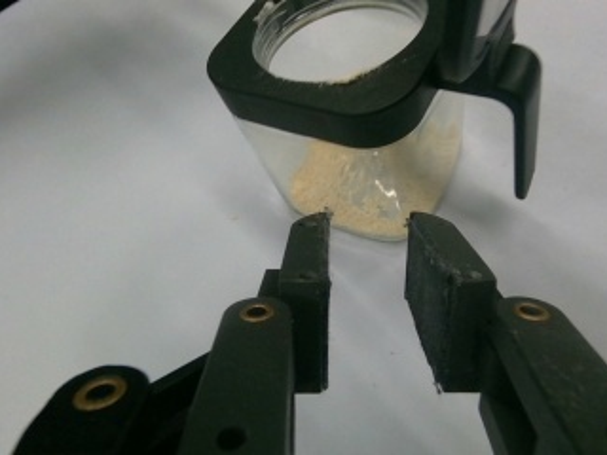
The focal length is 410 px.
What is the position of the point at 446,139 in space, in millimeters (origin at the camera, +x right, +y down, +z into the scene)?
(69, -42, 193)

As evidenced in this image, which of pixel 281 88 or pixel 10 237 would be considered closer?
pixel 281 88

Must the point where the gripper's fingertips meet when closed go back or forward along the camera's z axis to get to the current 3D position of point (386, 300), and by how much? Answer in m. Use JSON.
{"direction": "forward", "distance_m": 0.054}

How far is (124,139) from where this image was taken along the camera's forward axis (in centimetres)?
26.9

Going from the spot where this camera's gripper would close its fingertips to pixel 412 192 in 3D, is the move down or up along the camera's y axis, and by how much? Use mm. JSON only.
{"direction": "up", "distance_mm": 22}

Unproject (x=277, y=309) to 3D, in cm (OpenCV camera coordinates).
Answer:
(-0.4, 1.4, 7.2)

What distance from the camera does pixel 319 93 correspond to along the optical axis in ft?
0.37

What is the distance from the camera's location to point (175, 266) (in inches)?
8.14

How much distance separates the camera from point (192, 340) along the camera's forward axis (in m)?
0.18

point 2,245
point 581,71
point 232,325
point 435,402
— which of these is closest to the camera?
point 232,325

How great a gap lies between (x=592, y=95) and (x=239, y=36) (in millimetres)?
162

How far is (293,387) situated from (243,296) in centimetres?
13.1

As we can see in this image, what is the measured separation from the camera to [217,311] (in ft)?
0.61

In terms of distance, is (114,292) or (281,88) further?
(114,292)

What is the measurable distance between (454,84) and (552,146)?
0.10m

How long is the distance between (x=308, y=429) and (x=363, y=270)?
0.07 meters

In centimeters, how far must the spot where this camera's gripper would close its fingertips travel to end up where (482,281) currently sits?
4.3

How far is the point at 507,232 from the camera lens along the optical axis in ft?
0.53

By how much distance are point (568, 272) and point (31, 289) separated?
0.26 meters

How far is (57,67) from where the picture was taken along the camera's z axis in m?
0.34

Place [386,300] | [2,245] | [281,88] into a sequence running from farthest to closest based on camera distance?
[2,245] > [386,300] > [281,88]

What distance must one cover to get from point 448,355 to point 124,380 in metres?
0.06

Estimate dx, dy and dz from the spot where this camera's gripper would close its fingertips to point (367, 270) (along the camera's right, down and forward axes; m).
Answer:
(0.009, 0.012, 0.063)

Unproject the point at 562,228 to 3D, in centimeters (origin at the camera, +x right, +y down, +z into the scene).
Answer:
(10.3, 0.0, 15.6)

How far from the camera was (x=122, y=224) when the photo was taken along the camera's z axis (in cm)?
23.2

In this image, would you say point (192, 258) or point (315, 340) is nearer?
point (315, 340)

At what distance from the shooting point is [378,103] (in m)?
0.11
